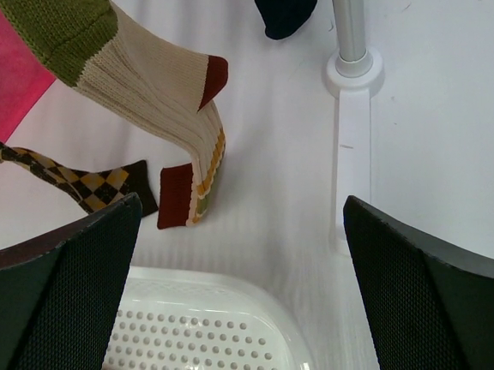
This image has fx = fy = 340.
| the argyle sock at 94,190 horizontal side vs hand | left |
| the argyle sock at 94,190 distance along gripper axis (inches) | 5.1 |
